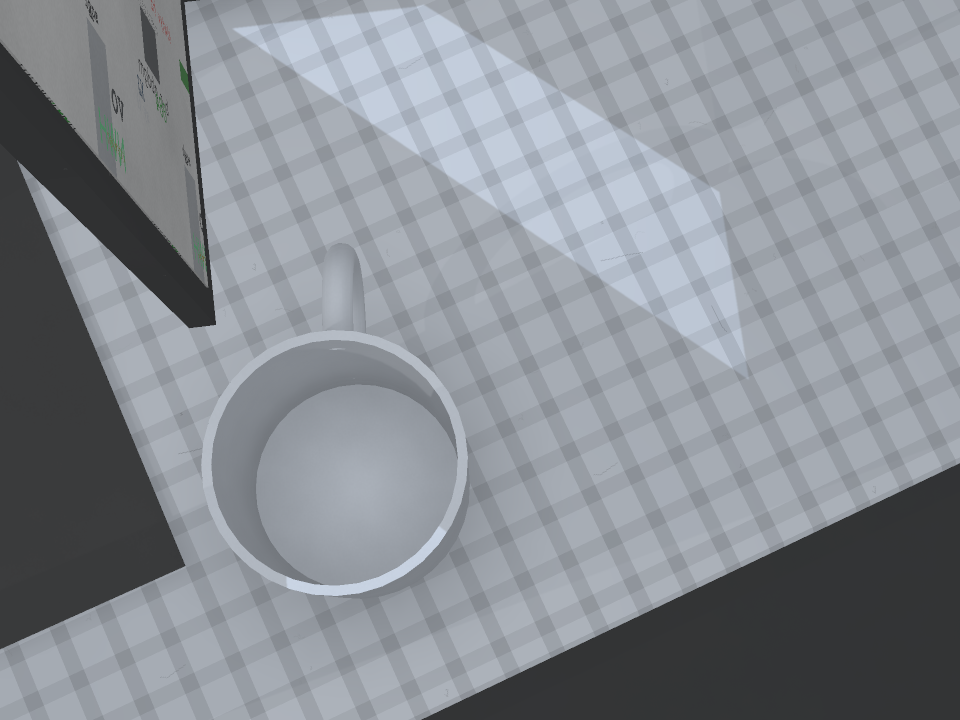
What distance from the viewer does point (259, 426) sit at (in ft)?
1.684

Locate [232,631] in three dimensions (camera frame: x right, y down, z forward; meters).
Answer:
(-0.088, 0.097, 0.533)

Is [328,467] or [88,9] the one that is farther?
[328,467]

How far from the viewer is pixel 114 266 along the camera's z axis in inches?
21.85

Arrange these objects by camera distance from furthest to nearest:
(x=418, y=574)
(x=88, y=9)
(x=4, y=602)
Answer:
(x=4, y=602) > (x=418, y=574) > (x=88, y=9)

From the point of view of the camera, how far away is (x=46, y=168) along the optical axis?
0.933 ft

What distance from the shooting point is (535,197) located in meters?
0.559

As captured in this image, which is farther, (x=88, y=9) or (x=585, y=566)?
(x=585, y=566)

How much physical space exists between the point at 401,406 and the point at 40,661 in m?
0.157

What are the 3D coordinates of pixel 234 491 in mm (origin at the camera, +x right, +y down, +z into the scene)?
(-80, 43, 487)

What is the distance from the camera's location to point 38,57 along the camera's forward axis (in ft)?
0.882

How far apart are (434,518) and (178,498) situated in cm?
9.3

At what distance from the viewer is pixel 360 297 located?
519 millimetres

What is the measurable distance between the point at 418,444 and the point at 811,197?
6.82 inches

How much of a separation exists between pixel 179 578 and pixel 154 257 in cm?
20.7

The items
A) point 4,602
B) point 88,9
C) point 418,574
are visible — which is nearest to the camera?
point 88,9

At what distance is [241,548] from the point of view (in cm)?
44.4

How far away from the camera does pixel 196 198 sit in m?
0.431

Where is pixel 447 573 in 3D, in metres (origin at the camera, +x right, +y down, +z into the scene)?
(-0.012, 0.076, 0.536)

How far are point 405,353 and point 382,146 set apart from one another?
0.443 feet

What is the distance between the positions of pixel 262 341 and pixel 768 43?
22.2cm

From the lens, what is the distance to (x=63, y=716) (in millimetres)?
528
